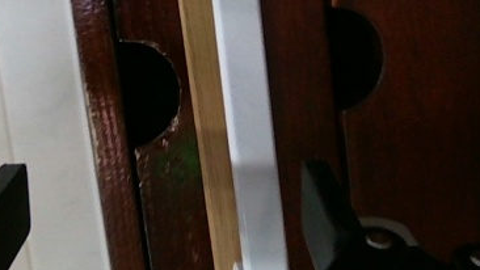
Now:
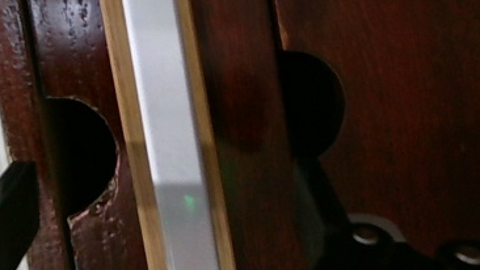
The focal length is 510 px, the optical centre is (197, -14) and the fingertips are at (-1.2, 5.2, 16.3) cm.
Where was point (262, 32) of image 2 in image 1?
out of view
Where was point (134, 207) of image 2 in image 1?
[195, 144]
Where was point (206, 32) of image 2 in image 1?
out of view
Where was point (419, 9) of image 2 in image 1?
out of view
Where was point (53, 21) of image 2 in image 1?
out of view
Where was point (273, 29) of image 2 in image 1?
out of view
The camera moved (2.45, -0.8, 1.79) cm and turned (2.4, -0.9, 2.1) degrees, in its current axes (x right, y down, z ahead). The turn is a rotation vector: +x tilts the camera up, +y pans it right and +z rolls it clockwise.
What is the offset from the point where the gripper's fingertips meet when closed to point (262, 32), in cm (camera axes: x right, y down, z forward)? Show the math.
In image 1: out of view, so can't triangulate
Depth ≈ 16.8 cm
Right of the camera = (x − centre x) × depth / focal length = (262 − 197) × 16.8 / 510 = 2.1 cm
Down from the camera = (y − centre y) × depth / focal length = (32 − (-14)) × 16.8 / 510 = 1.5 cm
From the fingertips = (right, down, depth) − fingertips = (2.1, 1.5, 16.8) − (-1.2, 5.2, 16.3) = (3.3, -3.7, 0.5) cm
Between the fingers? no
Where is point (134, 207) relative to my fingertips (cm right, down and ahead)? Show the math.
In image 1: (195, 144)
Lens distortion: small
Corrected for the turn = (195, 144) rotated by (-2.4, 0.9, -2.1) degrees = (209, 168)
Disparity in x = 209 − 134 = 75 px
Pixels from centre = 209 − 197 = 12 px
Depth = (focal length × move right − pixels from centre × move ahead) / disparity = (510 × 2.45 − 12 × 1.79) / 75 = (1249.5 − 21.48) / 75 = 1228.02 / 75 = 16.4 cm
Right of the camera = (x − centre x) × depth / focal length = (134 − 197) × 16.4 / 510 = -2.0 cm
Down from the camera = (y − centre y) × depth / focal length = (207 − (-14)) × 16.4 / 510 = 7.1 cm
From the fingertips = (right, down, depth) − fingertips = (-2.0, 7.1, 16.4) − (-1.2, 5.2, 16.3) = (-0.8, 1.9, 0.1) cm
Between the fingers? no
